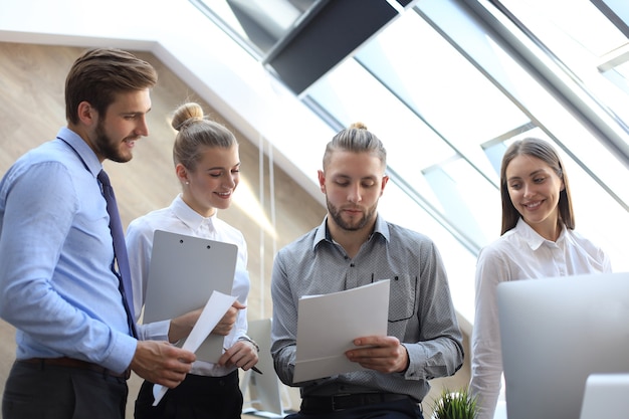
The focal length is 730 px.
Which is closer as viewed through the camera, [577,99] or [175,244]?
[175,244]

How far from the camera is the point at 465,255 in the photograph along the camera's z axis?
494 centimetres

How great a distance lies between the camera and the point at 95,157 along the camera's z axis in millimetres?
1959

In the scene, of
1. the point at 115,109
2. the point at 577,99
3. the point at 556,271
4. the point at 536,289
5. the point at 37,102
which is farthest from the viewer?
the point at 37,102

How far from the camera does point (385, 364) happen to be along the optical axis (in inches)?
76.2

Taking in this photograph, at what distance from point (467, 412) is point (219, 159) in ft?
3.72

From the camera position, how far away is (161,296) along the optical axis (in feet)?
6.79

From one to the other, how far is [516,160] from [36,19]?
9.46 ft

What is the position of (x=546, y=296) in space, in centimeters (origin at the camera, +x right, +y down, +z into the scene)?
(49, 18, 154)

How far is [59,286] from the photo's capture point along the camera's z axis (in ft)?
5.79

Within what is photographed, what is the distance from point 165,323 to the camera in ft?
6.86

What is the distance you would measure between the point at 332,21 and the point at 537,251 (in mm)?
1726

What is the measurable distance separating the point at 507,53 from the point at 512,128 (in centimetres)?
63

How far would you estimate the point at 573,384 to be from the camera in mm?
1481

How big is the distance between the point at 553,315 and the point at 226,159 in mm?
1285

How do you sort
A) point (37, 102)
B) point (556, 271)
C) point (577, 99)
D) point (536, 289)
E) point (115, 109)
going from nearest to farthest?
point (536, 289) → point (115, 109) → point (556, 271) → point (577, 99) → point (37, 102)

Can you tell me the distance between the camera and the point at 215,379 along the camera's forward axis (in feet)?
7.50

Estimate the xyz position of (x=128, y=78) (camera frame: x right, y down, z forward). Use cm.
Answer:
(-49, -35, 194)

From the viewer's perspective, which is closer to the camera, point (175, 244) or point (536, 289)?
point (536, 289)

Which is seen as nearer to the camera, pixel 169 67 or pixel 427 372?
pixel 427 372

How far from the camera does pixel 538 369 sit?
1.51 meters

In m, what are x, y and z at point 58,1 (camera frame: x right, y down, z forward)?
(-1.47, -1.20, 4.21)

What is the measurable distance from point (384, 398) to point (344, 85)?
288 centimetres
